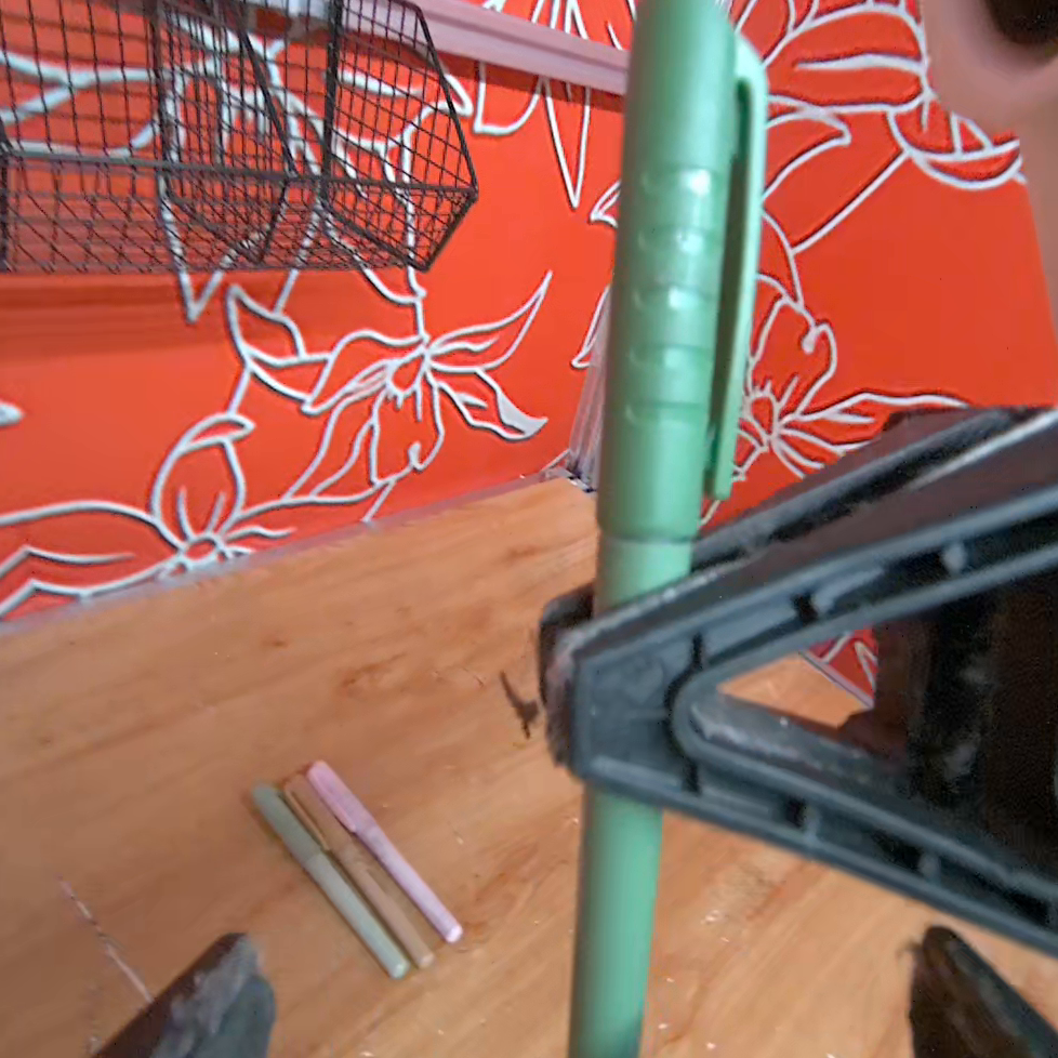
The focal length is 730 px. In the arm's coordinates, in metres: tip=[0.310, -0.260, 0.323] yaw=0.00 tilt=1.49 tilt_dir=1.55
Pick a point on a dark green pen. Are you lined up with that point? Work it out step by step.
Dark green pen: pixel (618, 916)
Spot straight below the gripper: (551, 1031)
Offset right in the picture ≈ 0.006 m
Offset up in the picture ≈ 0.007 m
Picture right, in the arm's axes = (cos(yaw), sin(yaw)) = (cos(0.00), sin(0.00)) = (1.000, 0.000)
Picture up, in the arm's axes = (-sin(yaw), cos(yaw)) = (0.000, 1.000)
Move = offset right × picture right + offset up × picture up = 0.006 × (1.000, 0.000) + 0.007 × (0.000, 1.000) = (0.006, 0.007) m
Goal = tip + move = (0.310, -0.260) + (0.006, 0.007) = (0.316, -0.253) m
Distance to move = √(0.006² + 0.007²) = 0.009 m
Lined up (within 0.02 m)? 0.009 < 0.02, so yes
